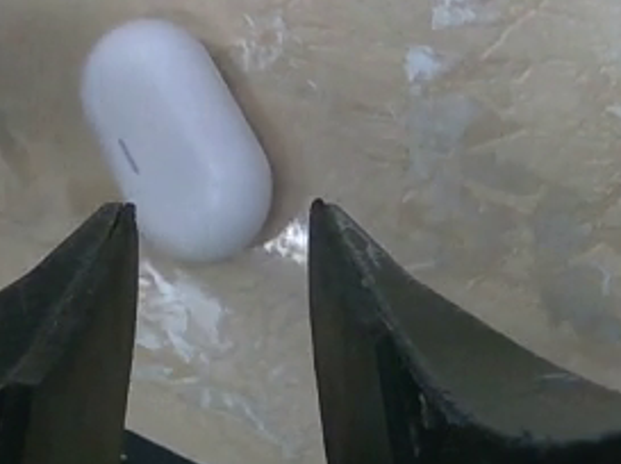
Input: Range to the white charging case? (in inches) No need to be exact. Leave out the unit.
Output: 9
